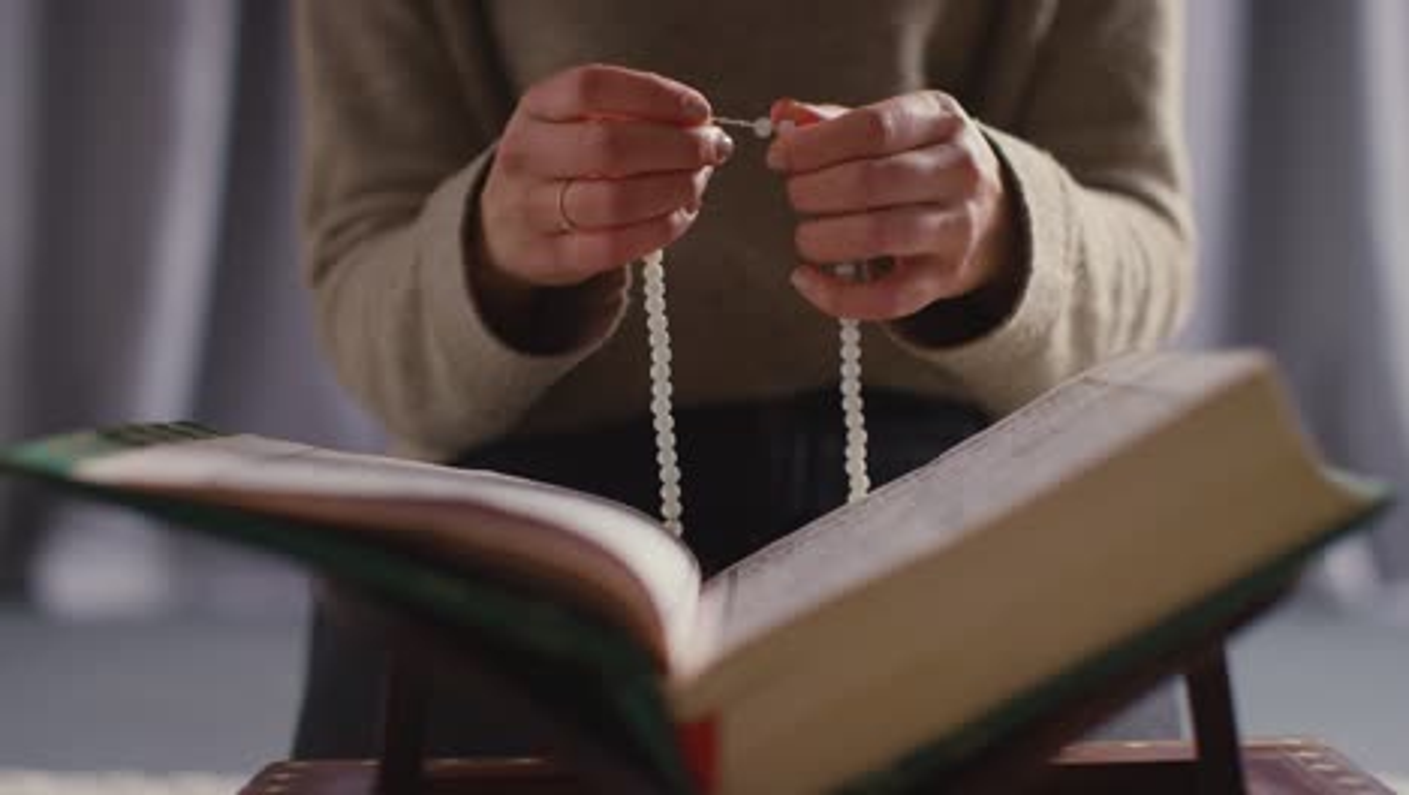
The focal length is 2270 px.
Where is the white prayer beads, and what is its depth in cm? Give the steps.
Position in the image: (666, 371)
Endpoints: (681, 531), (730, 118)
Size in the image = sqrt((730 - 681)**2 + (531 - 118)**2) = 416 px
True size ~ 19.0 cm
Depth = focal length * true size / size in the image = 2270 * 19.0 / 416 = 103.7 cm
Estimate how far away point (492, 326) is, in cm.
109.9
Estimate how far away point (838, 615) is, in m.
0.682
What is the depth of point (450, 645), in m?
0.673
